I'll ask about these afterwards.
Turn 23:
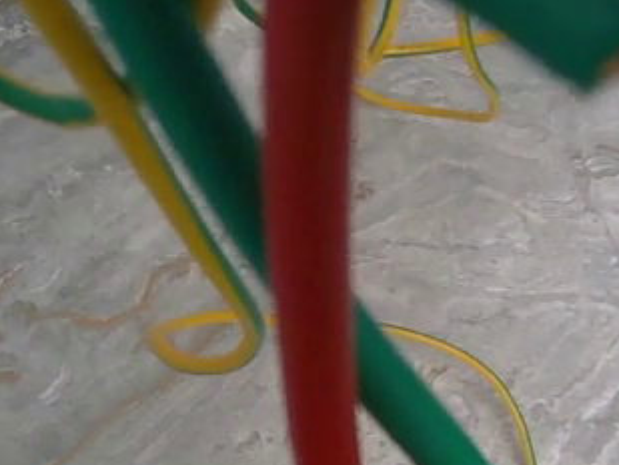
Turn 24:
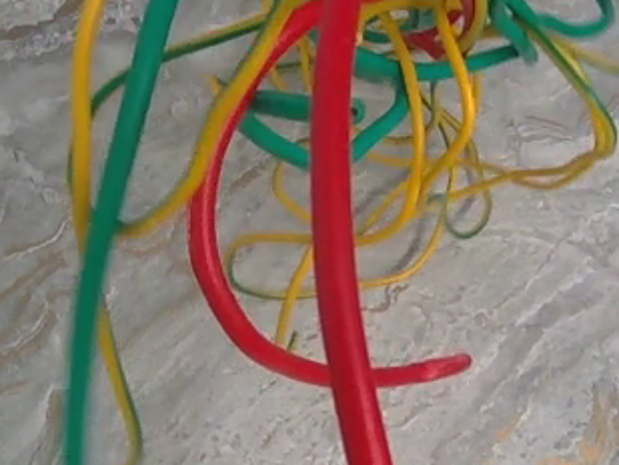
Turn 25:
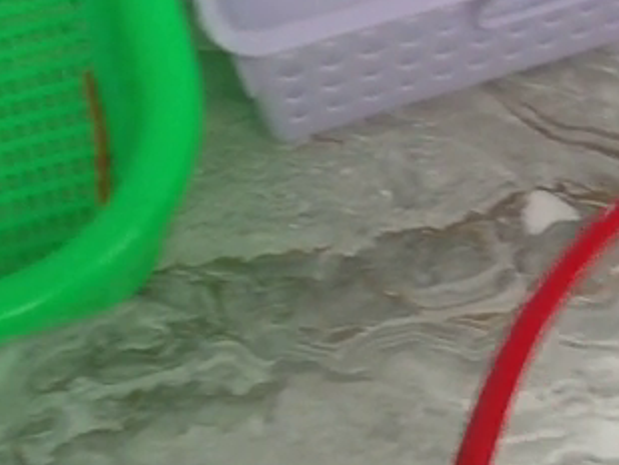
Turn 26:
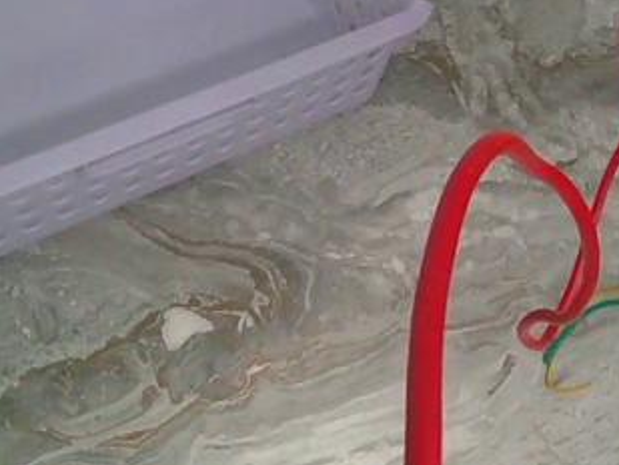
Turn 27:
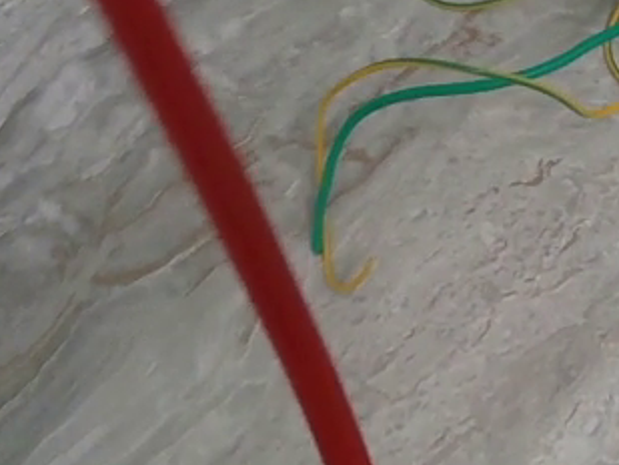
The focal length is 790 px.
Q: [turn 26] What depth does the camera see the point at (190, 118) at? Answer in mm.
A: The point at (190, 118) sits about 302 millimeters away.
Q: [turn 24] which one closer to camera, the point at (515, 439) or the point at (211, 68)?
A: That would be the point at (515, 439).
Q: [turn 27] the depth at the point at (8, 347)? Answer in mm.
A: Around 240 millimeters.
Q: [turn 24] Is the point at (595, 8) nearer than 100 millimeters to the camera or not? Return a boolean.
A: false
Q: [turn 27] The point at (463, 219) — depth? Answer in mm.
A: Depth: 225 millimeters.
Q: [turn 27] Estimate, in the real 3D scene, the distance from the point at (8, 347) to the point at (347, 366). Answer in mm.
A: 101 millimeters
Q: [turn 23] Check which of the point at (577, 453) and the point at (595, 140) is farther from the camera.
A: The more distant is the point at (595, 140).
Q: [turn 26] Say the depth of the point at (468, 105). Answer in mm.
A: Estimated at 421 millimeters.
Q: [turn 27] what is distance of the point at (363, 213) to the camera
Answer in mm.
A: The camera is 231 millimeters from the point at (363, 213).
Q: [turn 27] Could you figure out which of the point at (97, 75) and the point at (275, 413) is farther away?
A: the point at (97, 75)
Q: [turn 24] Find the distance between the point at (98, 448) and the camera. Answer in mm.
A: The camera is 191 millimeters from the point at (98, 448).
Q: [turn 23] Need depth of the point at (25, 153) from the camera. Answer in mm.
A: Depth: 171 millimeters.
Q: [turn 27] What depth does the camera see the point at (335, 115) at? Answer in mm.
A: Depth: 241 millimeters.
